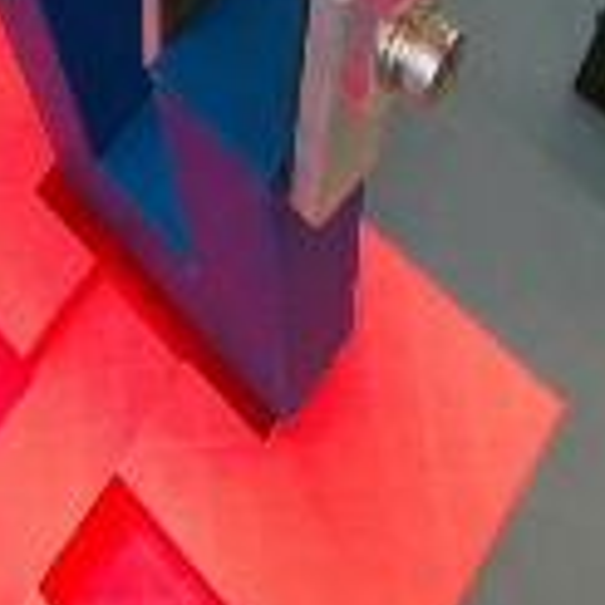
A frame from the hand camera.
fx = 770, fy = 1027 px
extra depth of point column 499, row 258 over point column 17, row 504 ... 7.8 centimeters
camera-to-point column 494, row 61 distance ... 34.0 centimeters
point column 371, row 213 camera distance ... 31.7 centimeters
